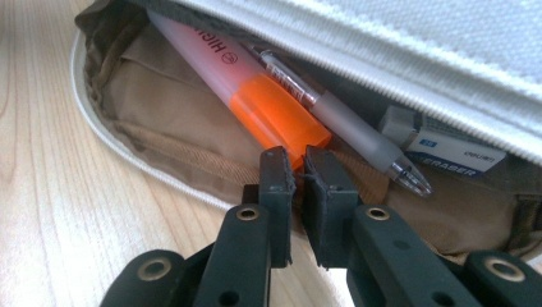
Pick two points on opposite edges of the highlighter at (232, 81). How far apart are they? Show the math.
Physical size ≈ 2.1 cm
Edges: (219, 96), (254, 59)
Size in the image = √((254 − 219)² + (96 − 59)²) = 51 px
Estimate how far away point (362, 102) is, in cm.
11.0
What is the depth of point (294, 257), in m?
0.110
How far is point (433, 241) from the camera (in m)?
0.104
